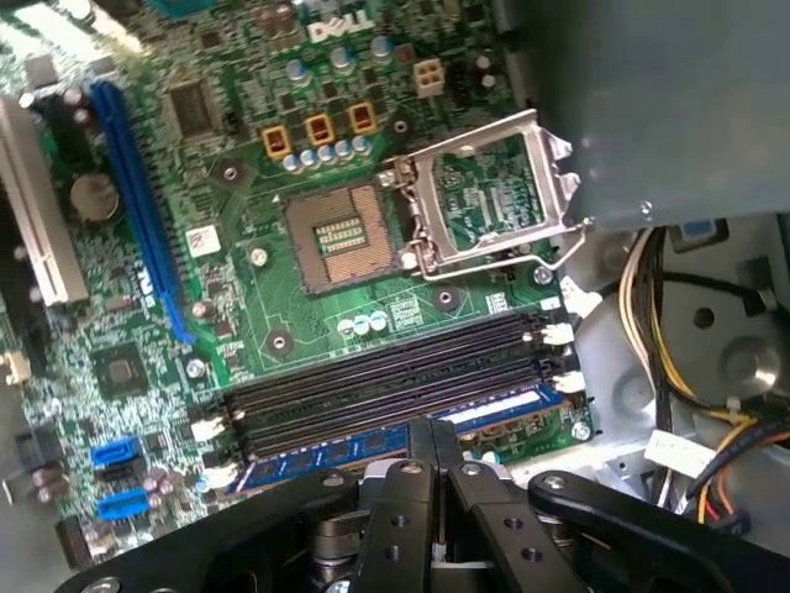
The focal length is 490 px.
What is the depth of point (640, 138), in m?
0.138
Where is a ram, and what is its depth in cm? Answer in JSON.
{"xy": [495, 410], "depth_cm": 18.9}
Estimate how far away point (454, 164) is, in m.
0.208
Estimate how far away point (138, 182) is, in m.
0.199
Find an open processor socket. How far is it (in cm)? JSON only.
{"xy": [340, 235], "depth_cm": 21.0}
